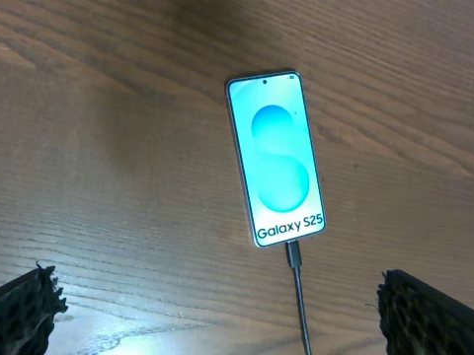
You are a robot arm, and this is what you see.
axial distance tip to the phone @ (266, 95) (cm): 21
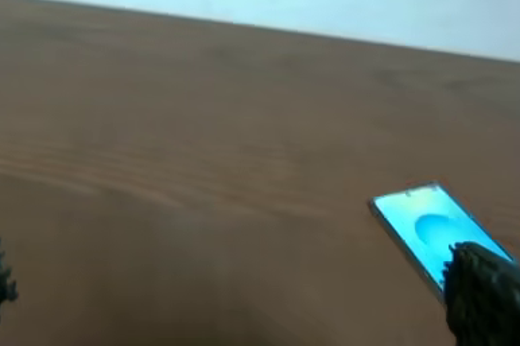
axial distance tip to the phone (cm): 18
